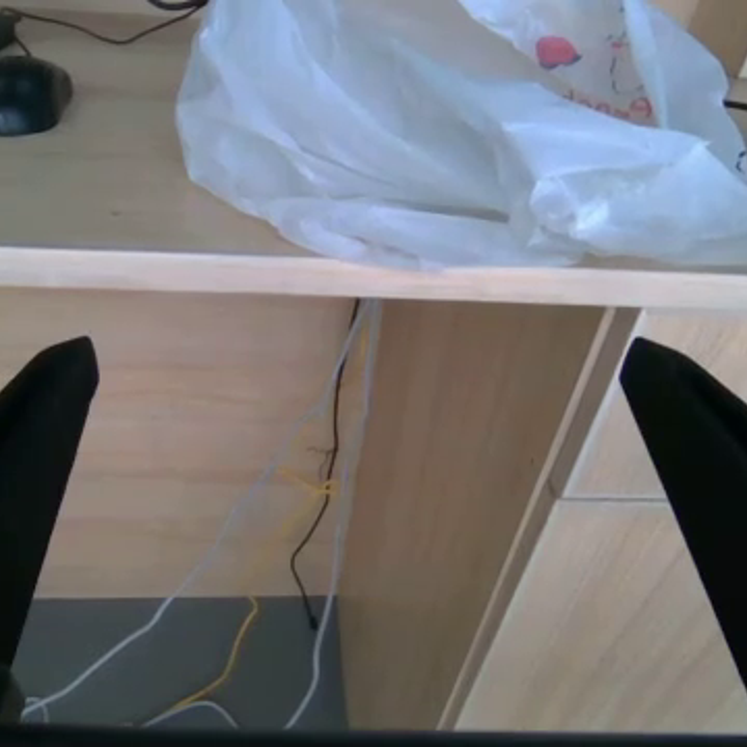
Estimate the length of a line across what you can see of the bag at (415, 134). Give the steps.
Actual size ≈ 28.2 cm
Endpoints: (179, 134), (739, 134)
Size in the image = 739 - 179 = 560 px
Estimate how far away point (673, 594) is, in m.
0.474
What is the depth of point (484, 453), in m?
0.514
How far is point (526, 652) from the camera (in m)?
0.511
